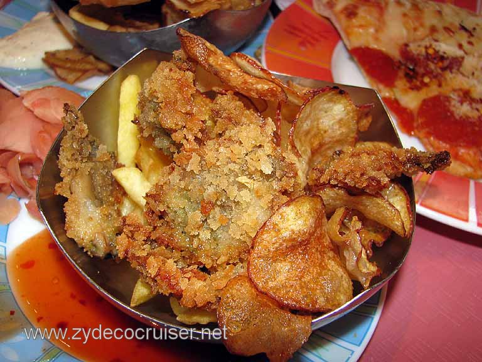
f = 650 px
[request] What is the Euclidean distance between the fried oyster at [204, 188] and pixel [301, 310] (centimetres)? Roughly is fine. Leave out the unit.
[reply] 6
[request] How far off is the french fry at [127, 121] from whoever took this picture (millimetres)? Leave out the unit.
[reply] 299
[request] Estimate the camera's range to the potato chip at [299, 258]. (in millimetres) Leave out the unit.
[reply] 251
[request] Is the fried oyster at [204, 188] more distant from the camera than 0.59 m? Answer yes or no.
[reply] No
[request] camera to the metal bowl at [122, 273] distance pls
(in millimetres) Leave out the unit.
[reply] 280
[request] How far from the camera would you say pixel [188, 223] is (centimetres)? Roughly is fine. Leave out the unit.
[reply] 26
